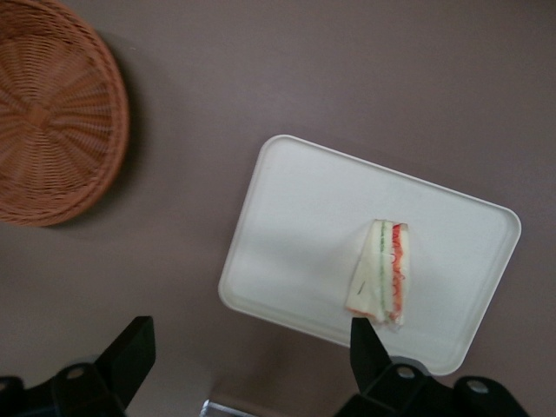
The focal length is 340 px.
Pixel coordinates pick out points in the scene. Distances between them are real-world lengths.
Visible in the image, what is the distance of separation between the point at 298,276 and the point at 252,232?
3.70 inches

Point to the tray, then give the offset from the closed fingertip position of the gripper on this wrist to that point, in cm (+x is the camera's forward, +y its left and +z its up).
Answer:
(295,191), offset (31.4, -3.4, 8.3)

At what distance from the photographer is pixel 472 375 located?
50.5 cm

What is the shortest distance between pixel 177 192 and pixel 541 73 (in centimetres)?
51.6

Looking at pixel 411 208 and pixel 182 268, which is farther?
pixel 182 268

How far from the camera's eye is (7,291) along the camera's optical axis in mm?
526

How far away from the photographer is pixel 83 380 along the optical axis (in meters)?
0.100

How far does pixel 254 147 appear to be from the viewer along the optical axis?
473mm

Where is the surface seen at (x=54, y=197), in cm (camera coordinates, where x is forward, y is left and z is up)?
(47.7, 32.2, 2.2)

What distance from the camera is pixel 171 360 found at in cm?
52.8

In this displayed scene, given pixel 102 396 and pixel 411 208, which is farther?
pixel 411 208

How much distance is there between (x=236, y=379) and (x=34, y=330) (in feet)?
1.088

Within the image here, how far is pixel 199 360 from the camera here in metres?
0.526

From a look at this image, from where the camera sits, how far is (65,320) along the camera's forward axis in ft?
1.732

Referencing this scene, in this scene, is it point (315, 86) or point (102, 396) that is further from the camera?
point (315, 86)

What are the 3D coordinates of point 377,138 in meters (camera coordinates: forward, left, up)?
(0.462, -0.133, 0.102)

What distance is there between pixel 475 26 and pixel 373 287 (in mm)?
375

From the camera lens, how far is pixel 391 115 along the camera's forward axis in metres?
0.457
